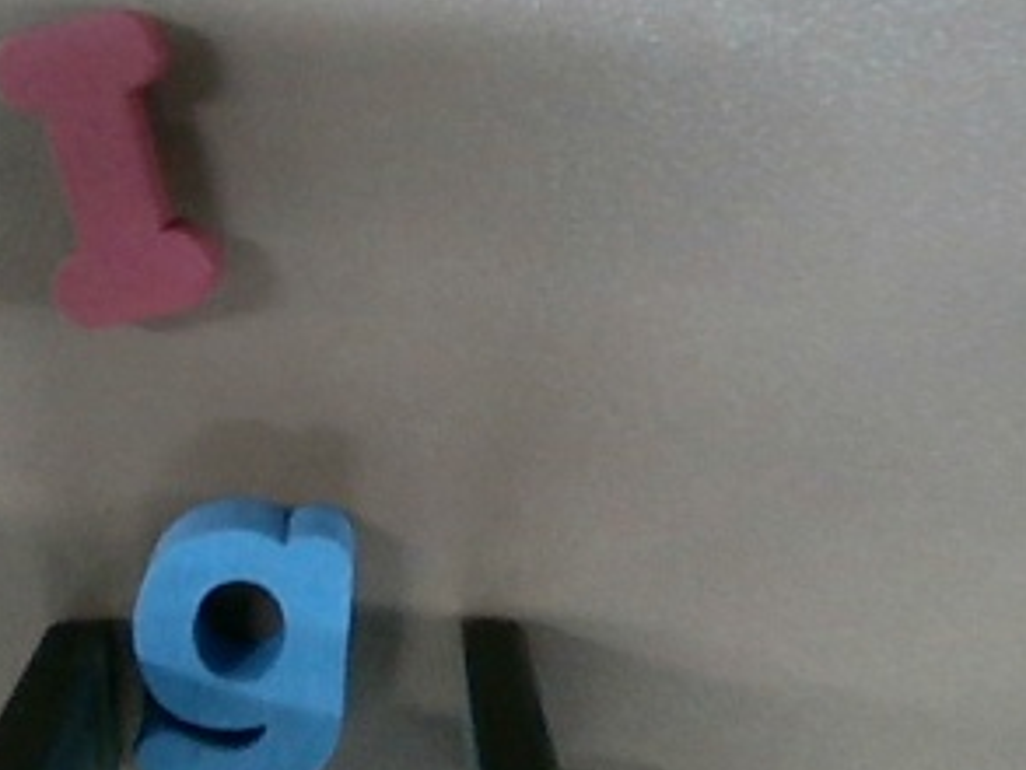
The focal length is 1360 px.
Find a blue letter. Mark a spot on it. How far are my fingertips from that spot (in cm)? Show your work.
Where the fingertips would meet: pixel (286, 691), depth ≈ 16.4 cm
Blue letter: pixel (246, 586), depth ≈ 15.4 cm
Ahead = object depth − fingertip depth = 15.4 − 16.4 = -1.0 cm
Right of the fingertips ≈ -0.4 cm
Down from the fingertips ≈ -1.6 cm
Total distance = √(ahead² + right² + down²) = √((-1.0)² + (-0.4)² + (-1.6)²) = 1.9 cm
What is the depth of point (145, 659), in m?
0.147
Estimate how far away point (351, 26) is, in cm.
14.3
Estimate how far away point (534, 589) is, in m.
0.153
